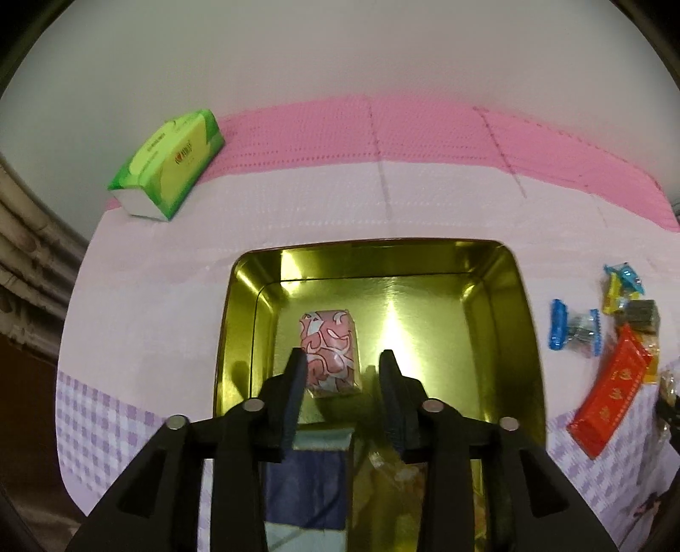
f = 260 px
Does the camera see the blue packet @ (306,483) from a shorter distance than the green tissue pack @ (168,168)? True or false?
true

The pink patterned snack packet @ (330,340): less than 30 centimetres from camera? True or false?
true

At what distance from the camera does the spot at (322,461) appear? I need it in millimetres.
128

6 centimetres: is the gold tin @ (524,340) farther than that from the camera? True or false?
true

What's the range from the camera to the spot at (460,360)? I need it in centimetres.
15.9

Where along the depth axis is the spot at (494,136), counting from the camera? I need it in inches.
9.9

